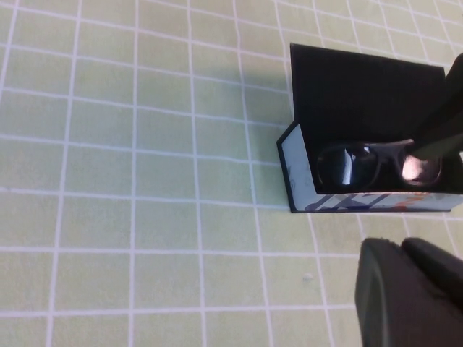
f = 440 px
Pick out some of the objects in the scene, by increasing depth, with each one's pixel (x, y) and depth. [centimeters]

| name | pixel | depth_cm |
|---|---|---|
| black sunglasses | [357, 165] | 34.3 |
| black open box | [339, 96] | 36.0 |

